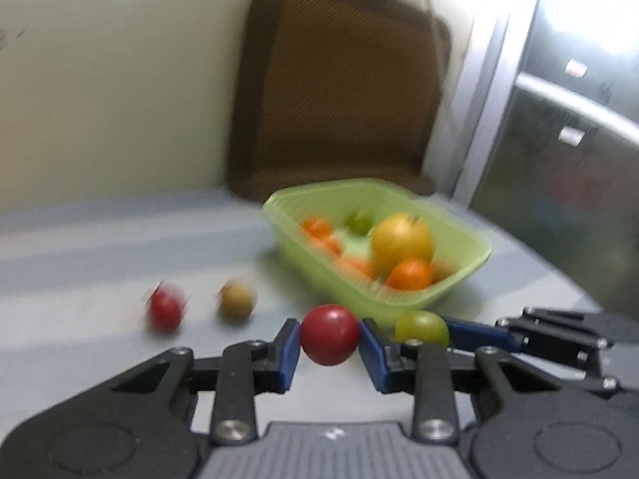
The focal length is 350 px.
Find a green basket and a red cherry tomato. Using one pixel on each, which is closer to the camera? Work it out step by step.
Green basket: at (331, 201), depth ~ 37.2 cm
Red cherry tomato: at (329, 330), depth ~ 14.4 cm
Compare the depths: 14.4 < 37.2
Answer: red cherry tomato
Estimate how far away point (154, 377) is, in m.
0.081
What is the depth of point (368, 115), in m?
0.508
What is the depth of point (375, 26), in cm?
41.0
